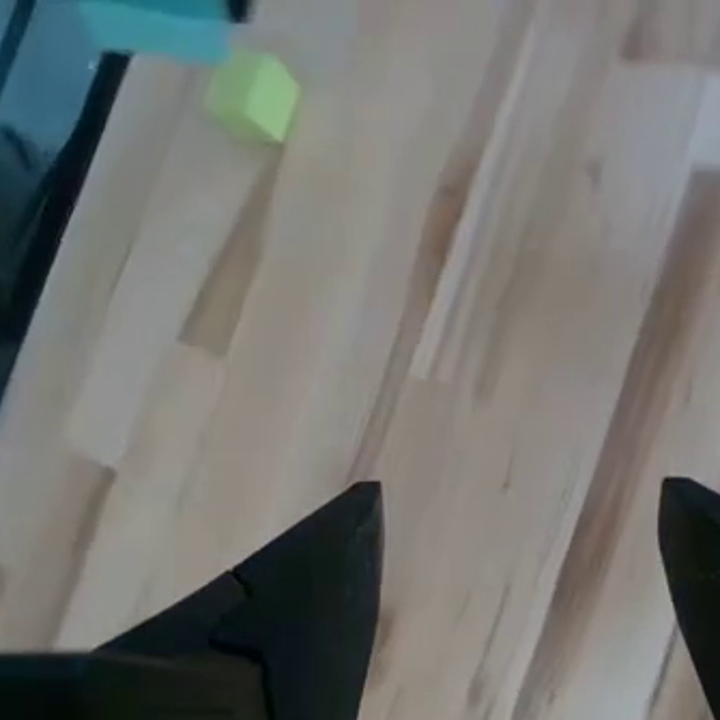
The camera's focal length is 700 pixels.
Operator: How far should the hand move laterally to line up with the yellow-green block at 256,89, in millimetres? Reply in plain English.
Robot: I need to move sideways to line up with the yellow-green block at 256,89, and the move is 106 millimetres to the left.
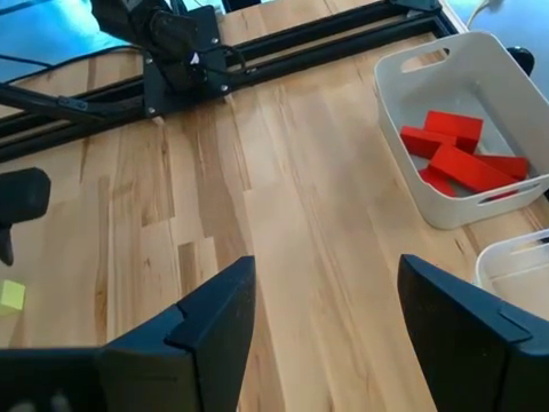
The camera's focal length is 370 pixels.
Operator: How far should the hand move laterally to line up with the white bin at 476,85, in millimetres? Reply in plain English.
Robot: I need to move sideways to line up with the white bin at 476,85, and the move is 209 millimetres to the right.
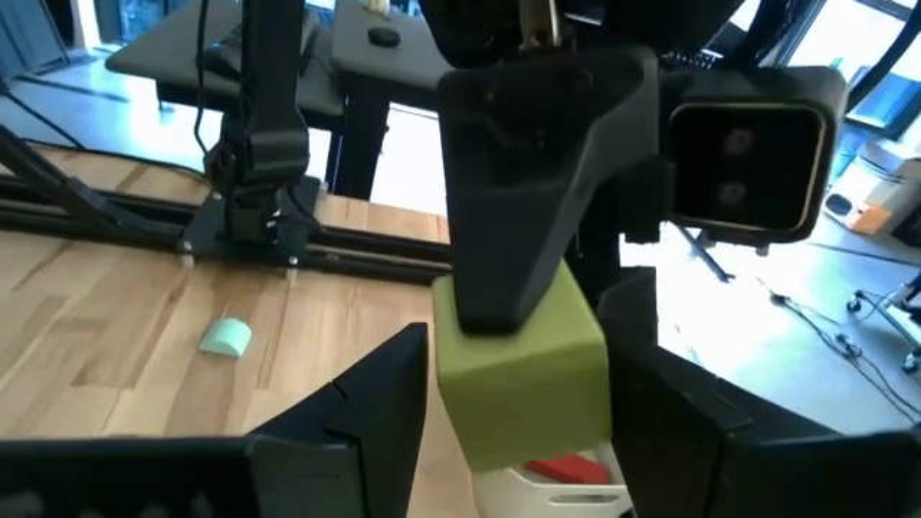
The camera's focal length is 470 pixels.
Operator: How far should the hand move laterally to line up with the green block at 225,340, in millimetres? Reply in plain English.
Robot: I need to move sideways to line up with the green block at 225,340, and the move is 238 millimetres to the left.
